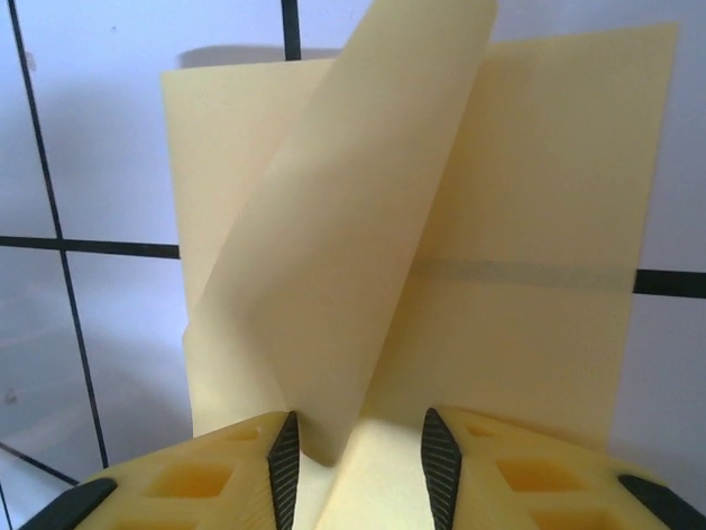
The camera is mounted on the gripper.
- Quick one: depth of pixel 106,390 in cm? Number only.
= 15.3
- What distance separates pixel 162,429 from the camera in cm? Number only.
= 14.2
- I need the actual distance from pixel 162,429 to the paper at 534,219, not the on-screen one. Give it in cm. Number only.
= 12.9
